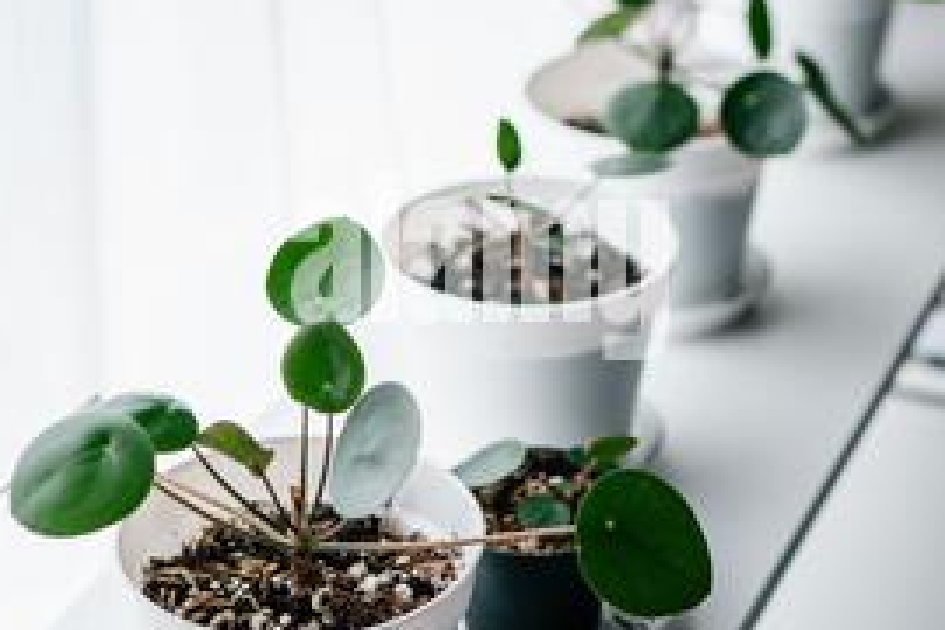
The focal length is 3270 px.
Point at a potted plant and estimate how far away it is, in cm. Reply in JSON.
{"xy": [313, 561], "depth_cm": 114.3}
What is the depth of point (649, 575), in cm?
109.6
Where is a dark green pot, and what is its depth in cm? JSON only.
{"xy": [533, 607], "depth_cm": 119.3}
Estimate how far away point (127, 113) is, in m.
1.293
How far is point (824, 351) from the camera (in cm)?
143.5
